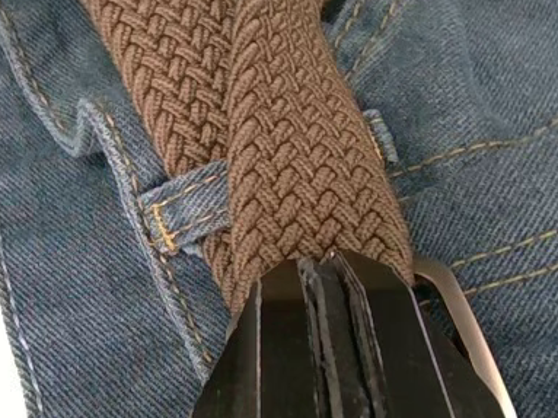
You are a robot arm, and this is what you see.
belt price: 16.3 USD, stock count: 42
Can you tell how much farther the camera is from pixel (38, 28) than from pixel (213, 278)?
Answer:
1.5 inches.
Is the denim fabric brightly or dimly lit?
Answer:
The denim is fairly brightly lit, so its weave and stitching are easy to see.
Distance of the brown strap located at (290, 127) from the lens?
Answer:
4.0 inches.
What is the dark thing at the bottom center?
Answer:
Black gripper fingers
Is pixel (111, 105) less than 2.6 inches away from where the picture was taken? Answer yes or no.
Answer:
No.
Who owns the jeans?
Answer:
I can't tell from the photo who owns them.
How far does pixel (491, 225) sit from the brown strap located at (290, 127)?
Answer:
1.6 inches.
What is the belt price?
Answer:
The belt price is 16.3 USD.
